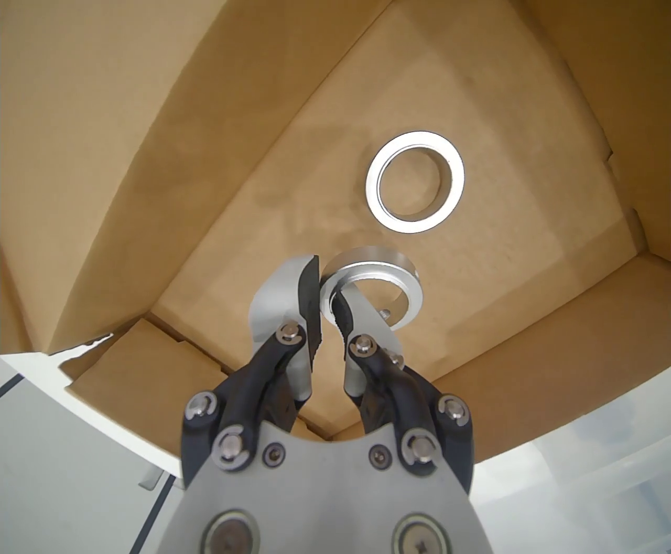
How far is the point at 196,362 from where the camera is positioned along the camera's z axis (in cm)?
19.6

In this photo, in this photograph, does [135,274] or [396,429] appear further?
[135,274]

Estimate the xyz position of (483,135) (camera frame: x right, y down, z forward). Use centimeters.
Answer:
(8.0, -7.3, 12.3)

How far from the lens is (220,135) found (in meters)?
0.10

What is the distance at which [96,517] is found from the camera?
1.287 ft

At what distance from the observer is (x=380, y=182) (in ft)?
0.41

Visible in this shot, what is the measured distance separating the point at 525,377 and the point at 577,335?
0.04 metres

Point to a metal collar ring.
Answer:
[369, 286]

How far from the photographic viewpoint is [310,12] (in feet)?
0.27

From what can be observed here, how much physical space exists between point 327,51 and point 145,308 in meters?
0.20

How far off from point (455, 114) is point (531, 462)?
0.34m

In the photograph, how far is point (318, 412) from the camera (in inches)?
8.91

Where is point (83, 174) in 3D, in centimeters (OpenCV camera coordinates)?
(-10.1, -4.4, 9.7)

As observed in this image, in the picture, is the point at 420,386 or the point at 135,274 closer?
the point at 420,386

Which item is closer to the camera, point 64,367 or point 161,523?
point 64,367

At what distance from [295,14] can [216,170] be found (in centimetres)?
7.0

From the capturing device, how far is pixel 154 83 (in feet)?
0.25

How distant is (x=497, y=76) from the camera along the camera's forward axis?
0.11 m
